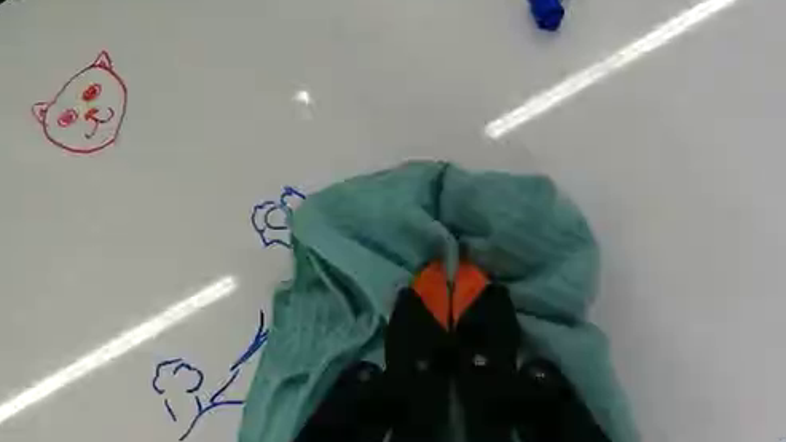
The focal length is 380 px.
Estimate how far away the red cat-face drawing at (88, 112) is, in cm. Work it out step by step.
Real size ≈ 7.1 cm
Endpoints: (52, 142), (124, 84)
Apparent size = sqrt((124 - 52)^2 + (142 - 84)^2) = 92 px
Distance from the camera = focal length * real size / apparent size = 380 * 7.1 / 92 = 29.3 cm
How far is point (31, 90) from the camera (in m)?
0.307
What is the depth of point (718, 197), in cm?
21.4
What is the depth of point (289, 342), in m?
0.188
